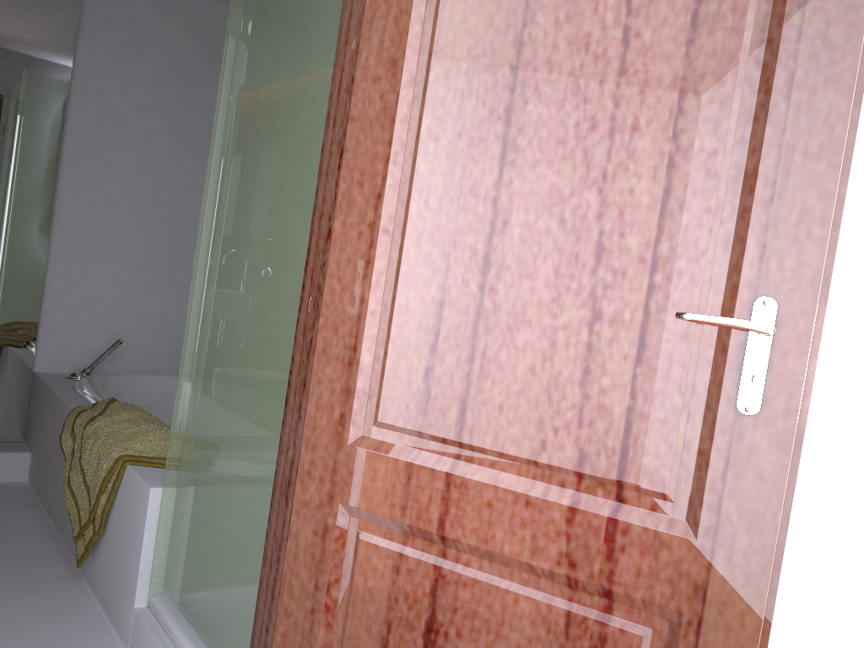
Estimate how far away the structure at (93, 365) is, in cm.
337.8
